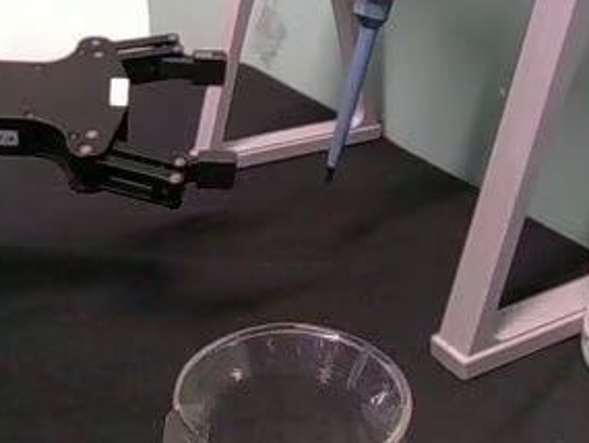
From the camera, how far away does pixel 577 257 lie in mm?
508

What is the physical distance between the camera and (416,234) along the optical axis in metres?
0.533

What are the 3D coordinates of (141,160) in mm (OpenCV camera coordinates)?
(-70, -28, 365)

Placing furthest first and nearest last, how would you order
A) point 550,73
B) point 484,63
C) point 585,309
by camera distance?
1. point 484,63
2. point 585,309
3. point 550,73

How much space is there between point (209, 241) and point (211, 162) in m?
0.156

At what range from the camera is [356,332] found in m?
0.434

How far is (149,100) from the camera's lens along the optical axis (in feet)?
2.547

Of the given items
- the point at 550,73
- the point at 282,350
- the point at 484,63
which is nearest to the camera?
the point at 282,350

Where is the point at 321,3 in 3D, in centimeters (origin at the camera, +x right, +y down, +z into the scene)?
(2.4, -19.9, 73.7)

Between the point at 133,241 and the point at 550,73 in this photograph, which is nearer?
the point at 550,73

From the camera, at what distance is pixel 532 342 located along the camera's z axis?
16.43 inches

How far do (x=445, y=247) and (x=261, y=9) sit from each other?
16.15 inches

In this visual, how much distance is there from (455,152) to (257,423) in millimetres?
475

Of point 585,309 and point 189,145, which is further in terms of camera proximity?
point 189,145

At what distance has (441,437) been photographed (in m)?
0.365

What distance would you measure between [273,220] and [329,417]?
381 millimetres

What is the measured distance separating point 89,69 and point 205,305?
145 mm

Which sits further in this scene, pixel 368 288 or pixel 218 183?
pixel 368 288

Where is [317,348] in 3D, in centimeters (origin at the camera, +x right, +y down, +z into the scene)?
(0.4, 2.6, 16.7)

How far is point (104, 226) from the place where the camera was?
53.2 centimetres

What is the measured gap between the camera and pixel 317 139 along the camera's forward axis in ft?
2.178

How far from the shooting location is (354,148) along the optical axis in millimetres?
666

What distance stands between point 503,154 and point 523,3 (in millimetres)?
192
